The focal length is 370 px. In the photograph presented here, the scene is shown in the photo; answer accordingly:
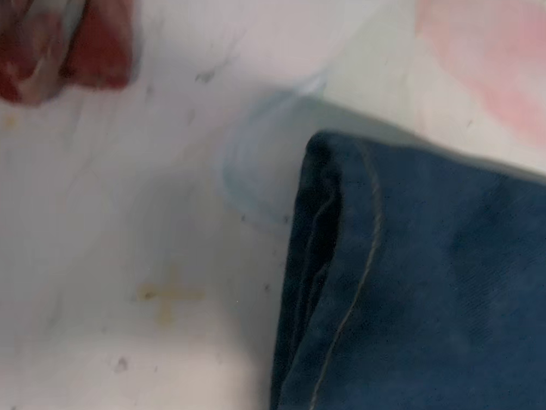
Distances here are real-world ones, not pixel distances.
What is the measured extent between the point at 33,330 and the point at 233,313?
0.07m

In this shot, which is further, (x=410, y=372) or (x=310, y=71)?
(x=310, y=71)

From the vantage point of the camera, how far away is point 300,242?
157mm

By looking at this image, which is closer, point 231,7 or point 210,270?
point 210,270

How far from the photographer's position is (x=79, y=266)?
148mm

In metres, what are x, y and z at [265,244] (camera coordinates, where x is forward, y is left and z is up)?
(0.159, 0.003, -0.017)

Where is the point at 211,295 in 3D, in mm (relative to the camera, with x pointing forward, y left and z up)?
(152, 25, -36)

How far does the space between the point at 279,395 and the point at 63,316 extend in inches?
3.42

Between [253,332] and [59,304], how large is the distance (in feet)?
0.24

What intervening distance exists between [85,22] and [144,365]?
121 mm

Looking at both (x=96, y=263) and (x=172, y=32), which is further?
(x=172, y=32)

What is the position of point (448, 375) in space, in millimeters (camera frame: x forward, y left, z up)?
(145, -77, -70)

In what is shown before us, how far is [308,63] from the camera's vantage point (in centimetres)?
17.8

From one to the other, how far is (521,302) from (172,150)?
169 mm

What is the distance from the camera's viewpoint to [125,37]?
15.5cm

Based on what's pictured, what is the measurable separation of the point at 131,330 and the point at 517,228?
17.6cm

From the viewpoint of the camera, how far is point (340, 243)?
138mm

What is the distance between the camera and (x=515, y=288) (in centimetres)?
15.5

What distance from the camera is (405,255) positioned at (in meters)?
0.14

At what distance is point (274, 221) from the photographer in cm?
16.2

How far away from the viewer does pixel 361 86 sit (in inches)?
7.10
